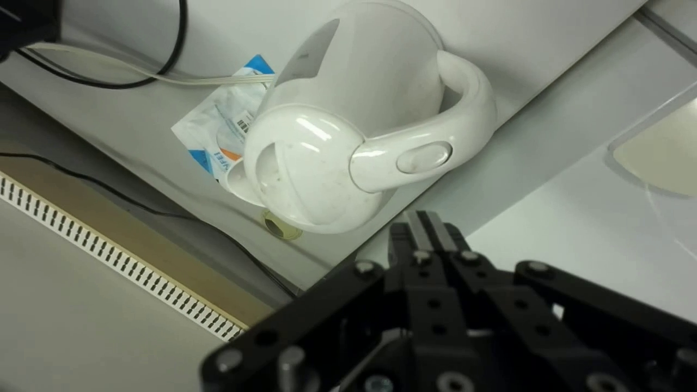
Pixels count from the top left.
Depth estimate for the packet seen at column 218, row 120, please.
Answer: ~57.3 cm
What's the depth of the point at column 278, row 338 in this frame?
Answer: ~9.3 cm
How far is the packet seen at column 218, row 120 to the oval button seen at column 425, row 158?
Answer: ~40.5 cm
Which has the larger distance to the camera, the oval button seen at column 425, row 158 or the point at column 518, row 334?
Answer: The oval button seen at column 425, row 158
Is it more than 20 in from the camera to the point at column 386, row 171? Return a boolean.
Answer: False
